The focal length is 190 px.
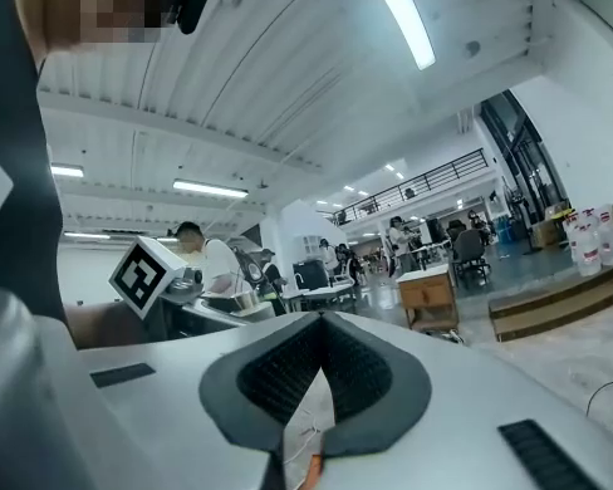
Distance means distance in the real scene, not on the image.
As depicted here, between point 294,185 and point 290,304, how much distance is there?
236.7 centimetres

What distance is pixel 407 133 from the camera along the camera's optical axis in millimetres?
2219

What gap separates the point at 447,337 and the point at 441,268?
810 mm

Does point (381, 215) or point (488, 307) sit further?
point (381, 215)

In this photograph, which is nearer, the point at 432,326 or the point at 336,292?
the point at 432,326

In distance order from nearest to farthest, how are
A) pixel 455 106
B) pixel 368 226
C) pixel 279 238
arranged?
pixel 455 106 < pixel 279 238 < pixel 368 226

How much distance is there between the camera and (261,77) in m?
1.352

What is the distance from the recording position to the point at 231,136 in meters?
2.070

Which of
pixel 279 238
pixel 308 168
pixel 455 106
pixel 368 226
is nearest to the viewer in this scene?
pixel 455 106

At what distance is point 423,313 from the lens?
7.372 ft

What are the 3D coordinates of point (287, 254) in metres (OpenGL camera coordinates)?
(-0.447, -0.218, -4.361)

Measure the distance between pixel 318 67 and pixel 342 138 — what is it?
4.283 ft

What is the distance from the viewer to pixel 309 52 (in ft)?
3.800

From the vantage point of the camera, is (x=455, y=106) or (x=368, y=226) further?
(x=368, y=226)

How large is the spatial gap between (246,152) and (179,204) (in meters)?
2.065

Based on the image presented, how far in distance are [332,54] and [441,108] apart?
5.594 ft

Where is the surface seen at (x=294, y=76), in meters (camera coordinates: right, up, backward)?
(-0.143, 1.603, -1.398)

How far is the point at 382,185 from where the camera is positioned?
15.556 feet

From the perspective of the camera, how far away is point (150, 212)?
146.31 inches

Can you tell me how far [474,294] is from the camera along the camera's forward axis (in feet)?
6.216

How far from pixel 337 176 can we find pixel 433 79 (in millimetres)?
2181

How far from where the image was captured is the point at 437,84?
5.100 feet

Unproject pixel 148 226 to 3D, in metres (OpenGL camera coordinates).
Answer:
(-4.091, 0.358, -4.174)
